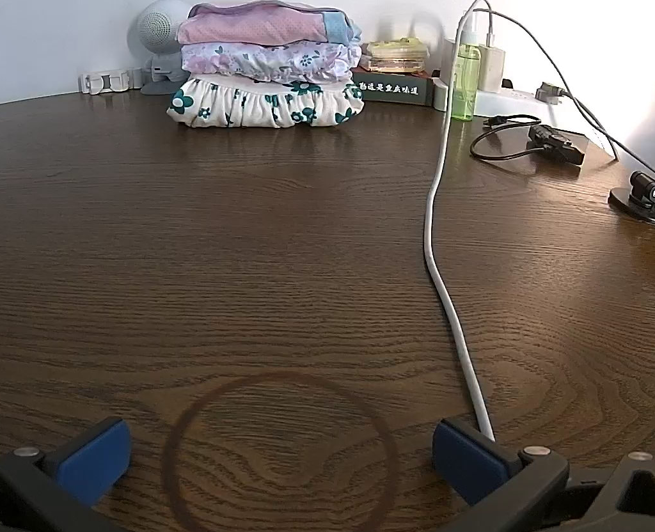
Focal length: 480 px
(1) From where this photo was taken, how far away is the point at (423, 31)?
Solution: Its depth is about 60.0 cm.
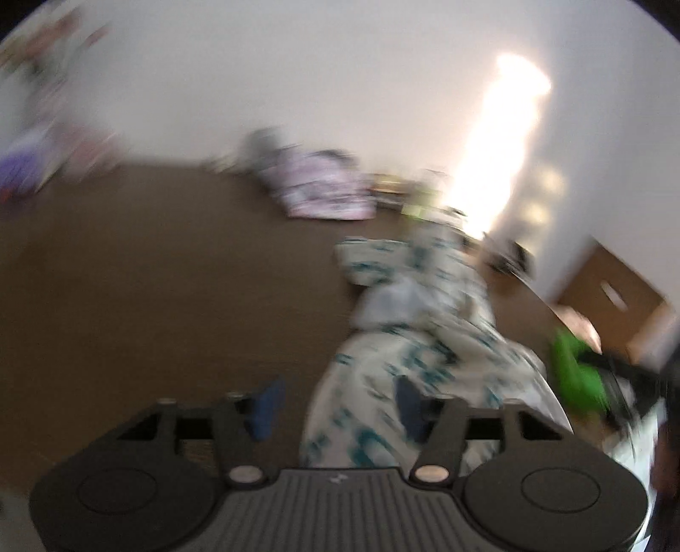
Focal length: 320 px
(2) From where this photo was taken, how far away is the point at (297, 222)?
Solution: Its depth is about 49.6 cm.
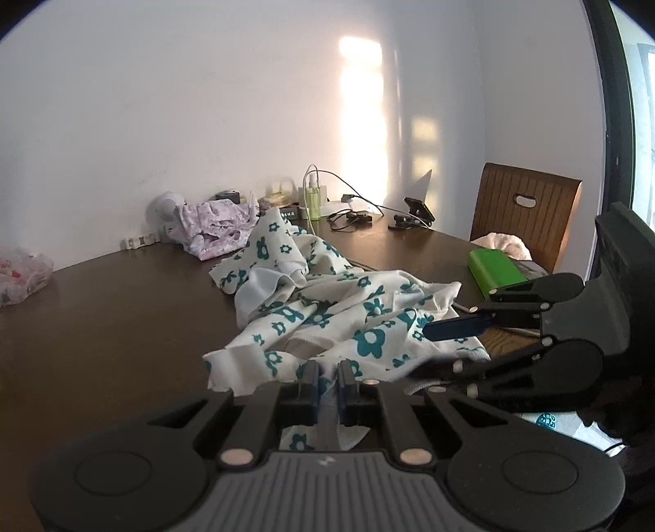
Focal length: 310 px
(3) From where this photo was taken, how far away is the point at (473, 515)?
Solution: Its depth is about 3.9 cm.
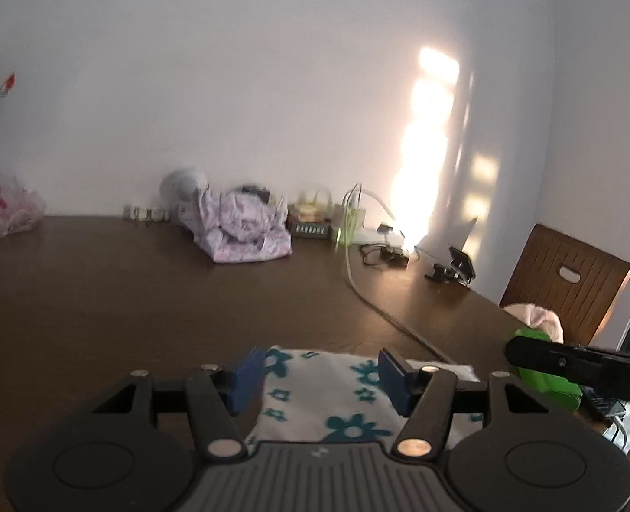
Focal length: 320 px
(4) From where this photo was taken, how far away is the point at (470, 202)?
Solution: Its depth is about 102.1 cm.
